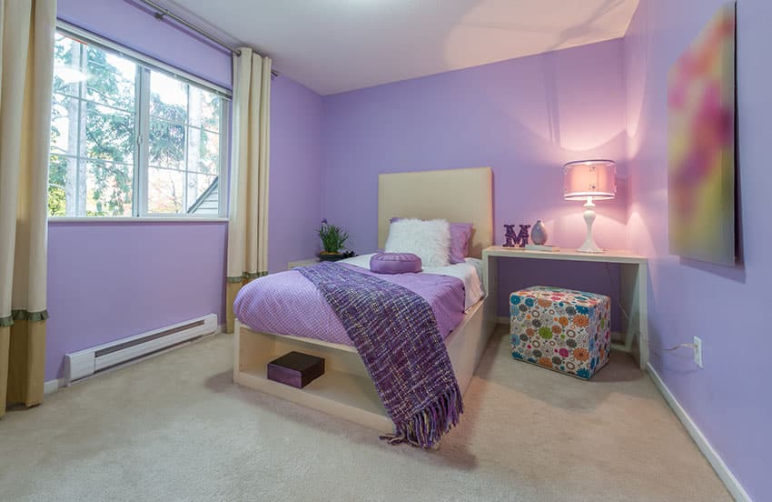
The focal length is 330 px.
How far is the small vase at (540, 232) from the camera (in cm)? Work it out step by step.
Edges: (538, 219), (538, 245)
Real span ≈ 20.7 cm
Span in pixels = 245 - 219 = 26 px
Depth = focal length × real span / span in pixels = 330 × 20.7 / 26 = 262.7 cm
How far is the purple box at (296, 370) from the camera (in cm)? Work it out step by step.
Edges: (268, 363), (322, 375)
Real span ≈ 29.1 cm
Span in pixels = √((322 - 268)² + (375 - 363)²) = 55 px
Depth = focal length × real span / span in pixels = 330 × 29.1 / 55 = 174.6 cm
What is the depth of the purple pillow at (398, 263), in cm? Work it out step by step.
Edges: (369, 263), (421, 263)
Real span ≈ 34.0 cm
Span in pixels = 421 - 369 = 52 px
Depth = focal length × real span / span in pixels = 330 × 34.0 / 52 = 215.8 cm
